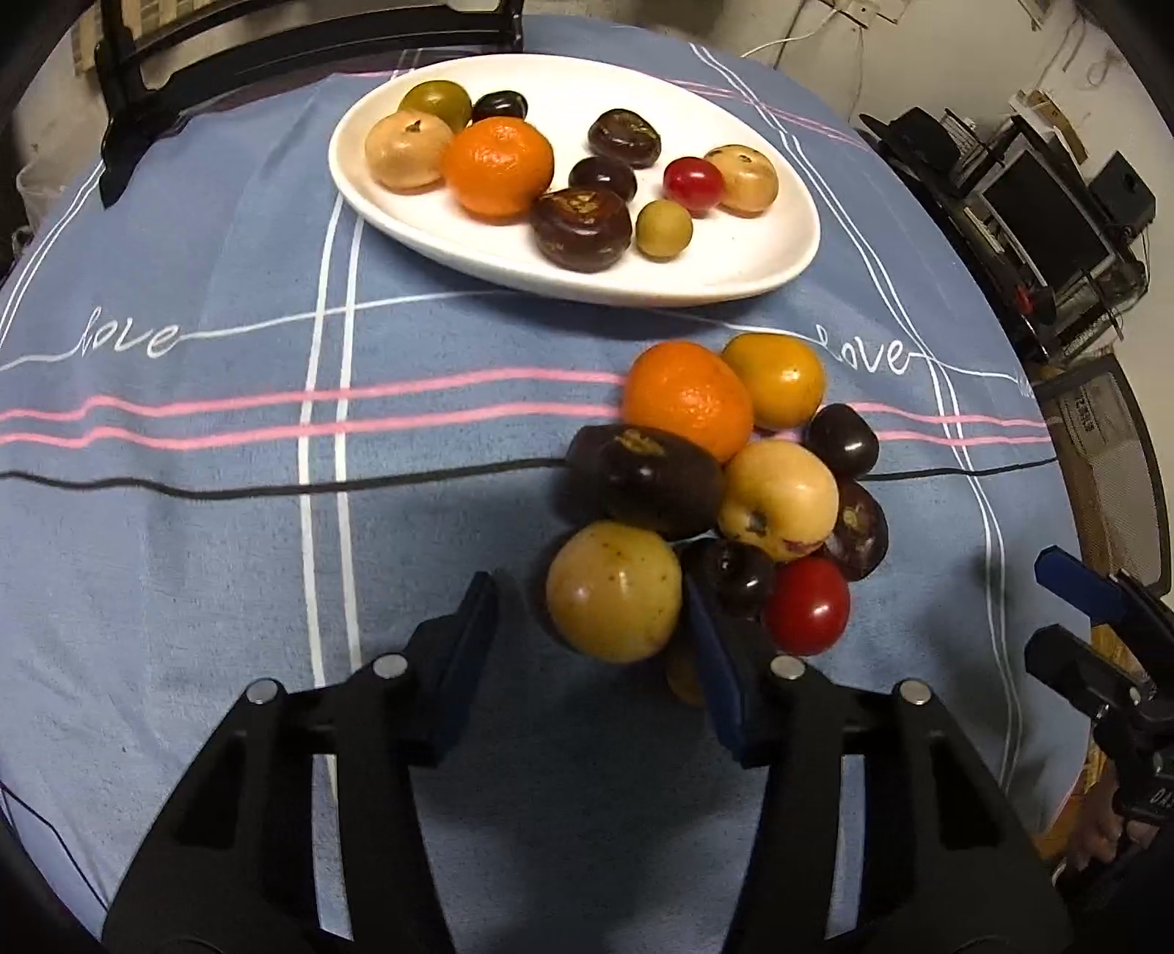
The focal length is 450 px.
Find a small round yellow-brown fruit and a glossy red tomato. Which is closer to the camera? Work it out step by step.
Small round yellow-brown fruit: at (613, 584), depth ≈ 10.5 cm
Glossy red tomato: at (695, 183), depth ≈ 18.6 cm
Depths: 10.5 < 18.6
Closer: small round yellow-brown fruit
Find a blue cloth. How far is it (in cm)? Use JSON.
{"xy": [629, 780], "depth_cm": 11.3}
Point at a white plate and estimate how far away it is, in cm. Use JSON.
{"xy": [735, 256], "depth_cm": 19.9}
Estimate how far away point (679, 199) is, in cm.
19.4
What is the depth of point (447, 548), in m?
0.130
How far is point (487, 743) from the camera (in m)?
0.111
